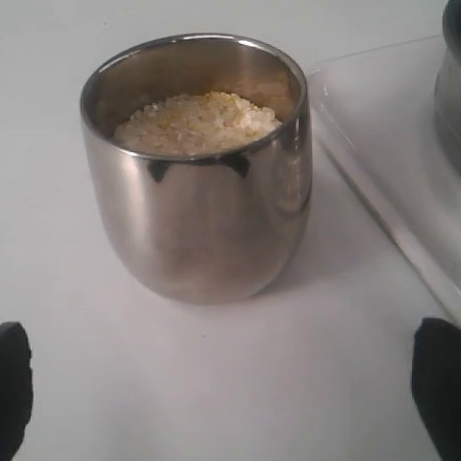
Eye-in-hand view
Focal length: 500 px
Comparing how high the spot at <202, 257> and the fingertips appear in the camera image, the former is higher.
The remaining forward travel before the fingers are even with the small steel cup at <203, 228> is 1.4in.
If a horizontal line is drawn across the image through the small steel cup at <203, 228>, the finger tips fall below it.
